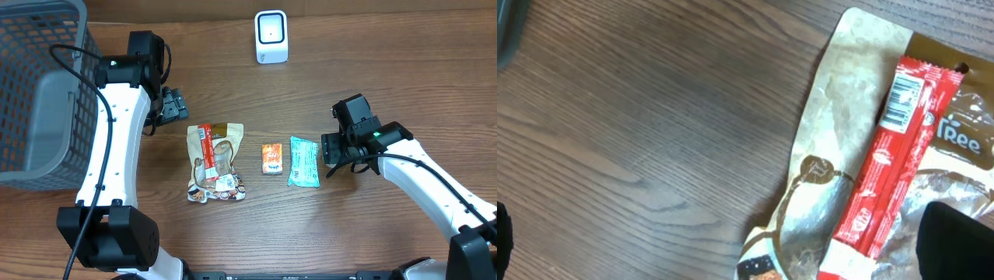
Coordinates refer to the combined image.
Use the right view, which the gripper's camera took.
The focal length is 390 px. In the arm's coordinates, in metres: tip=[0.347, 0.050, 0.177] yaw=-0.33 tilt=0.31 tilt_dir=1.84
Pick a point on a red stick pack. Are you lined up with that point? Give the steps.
Red stick pack: pixel (896, 164)
Going straight down, the gripper lands at: (753, 84)
Offset right in the picture ≈ 0.088 m
Offset up in the picture ≈ -0.037 m
Picture right, in the arm's axes = (cos(yaw), sin(yaw)) = (cos(-0.33), sin(-0.33)) = (0.946, -0.324)
Picture up, in the arm's axes = (-sin(yaw), cos(yaw)) = (0.324, 0.946)
Move = offset right × picture right + offset up × picture up = 0.088 × (0.946, -0.324) + (-0.037) × (0.324, 0.946) = (0.071, -0.064) m
Target = tip + move = (0.347, 0.050) + (0.071, -0.064) = (0.418, -0.014) m
Length of the move = √(0.071² + (-0.064)²) = 0.096 m
Lined up (within 0.02 m)? 0.096 ≥ 0.02, so no
